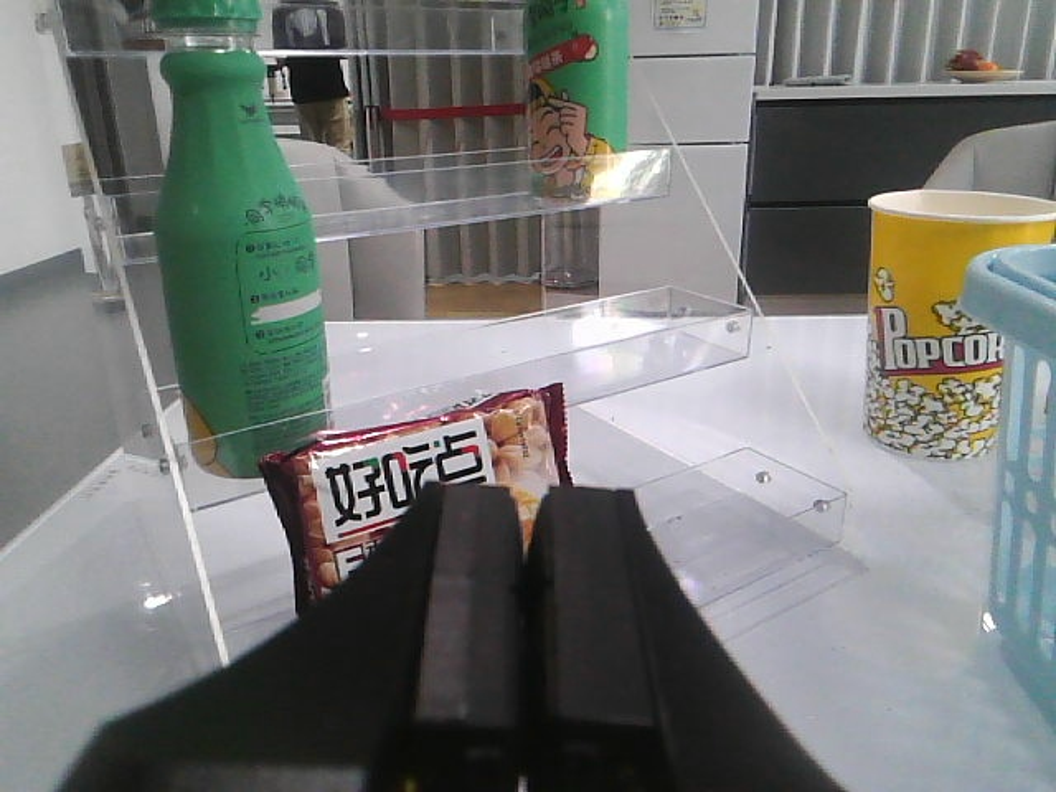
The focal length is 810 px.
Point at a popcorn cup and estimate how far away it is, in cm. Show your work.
Pixel: (933, 363)
Endpoints: (956, 458), (963, 192)
Size in the image = sqrt((963 - 956)^2 + (458 - 192)^2) = 266 px
Real size ≈ 19.5 cm
Depth = focal length * real size / size in the image = 810 * 19.5 / 266 = 59.4 cm
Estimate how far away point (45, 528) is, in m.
0.53
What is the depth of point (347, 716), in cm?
6.6
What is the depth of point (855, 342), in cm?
83.6
